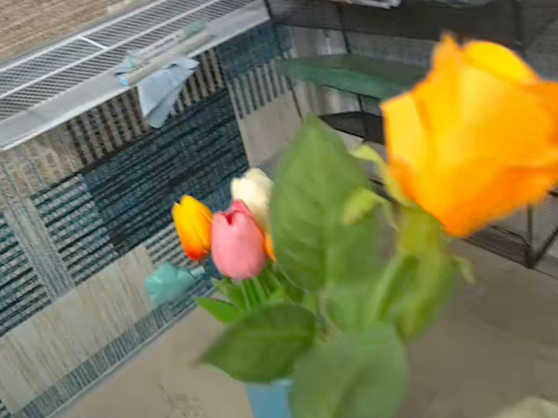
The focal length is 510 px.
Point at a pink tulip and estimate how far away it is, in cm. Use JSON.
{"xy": [239, 251], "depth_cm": 31.5}
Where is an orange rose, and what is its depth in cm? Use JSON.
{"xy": [484, 129], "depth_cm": 15.8}
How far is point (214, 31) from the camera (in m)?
0.633
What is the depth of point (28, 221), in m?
0.646
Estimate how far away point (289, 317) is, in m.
0.189
